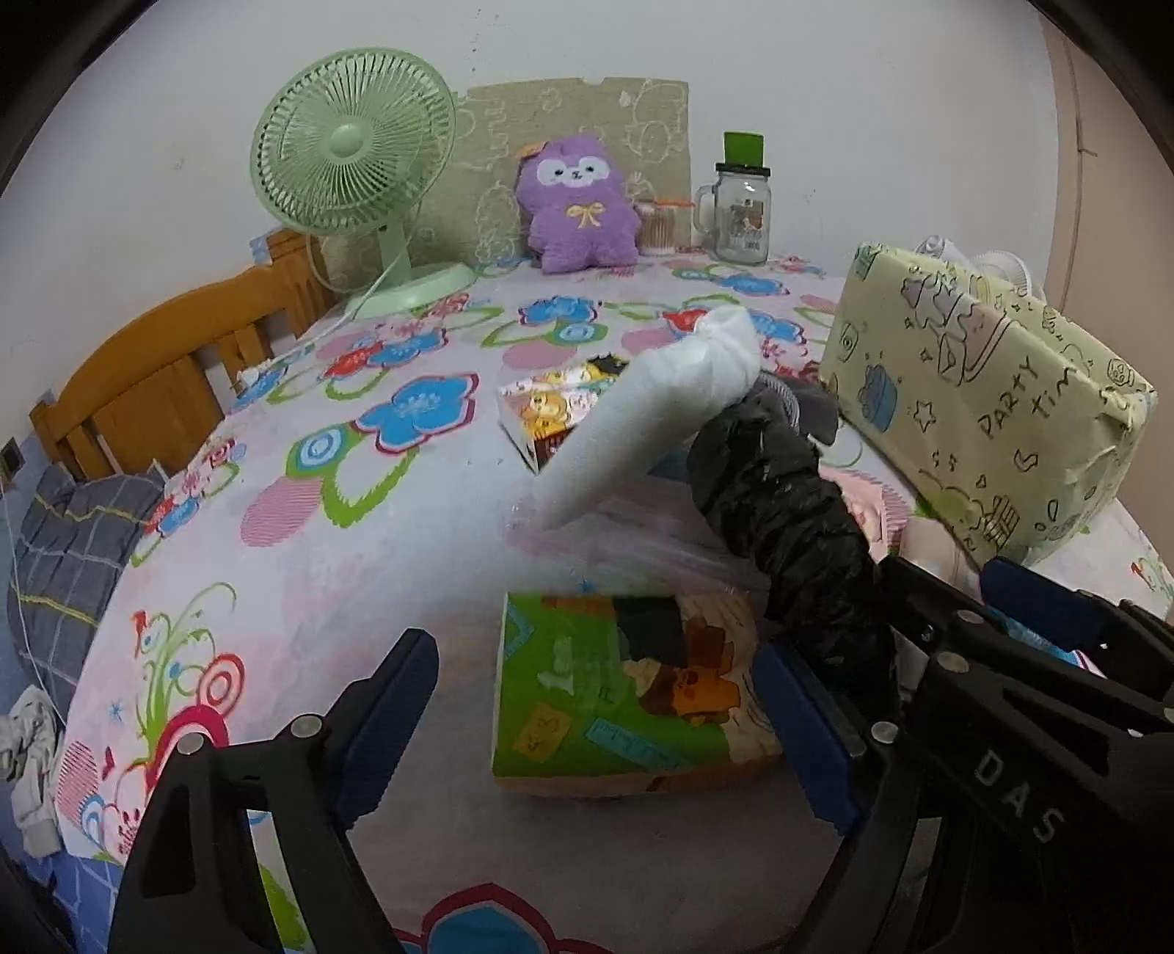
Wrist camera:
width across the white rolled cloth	2.5 cm
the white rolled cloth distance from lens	11.5 cm
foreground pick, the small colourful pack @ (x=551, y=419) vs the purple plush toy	the small colourful pack
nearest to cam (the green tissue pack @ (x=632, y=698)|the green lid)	the green tissue pack
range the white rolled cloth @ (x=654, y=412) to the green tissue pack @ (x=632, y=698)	7.1 cm
